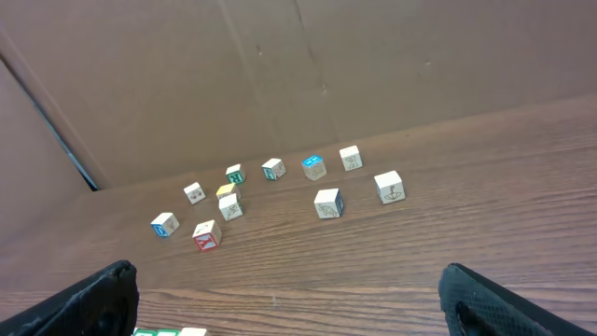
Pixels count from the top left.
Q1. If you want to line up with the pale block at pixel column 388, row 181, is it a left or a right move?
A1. For the pale block at pixel column 388, row 181, it's right.

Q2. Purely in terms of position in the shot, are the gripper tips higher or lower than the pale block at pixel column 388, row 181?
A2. The gripper tips are lower in the shot.

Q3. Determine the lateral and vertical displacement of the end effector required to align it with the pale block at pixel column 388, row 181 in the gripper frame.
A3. Shift 11.9 cm right and 11.1 cm down.

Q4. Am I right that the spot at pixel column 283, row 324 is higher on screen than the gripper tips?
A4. No.

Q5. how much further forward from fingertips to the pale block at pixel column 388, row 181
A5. Approx. 28.1 cm.

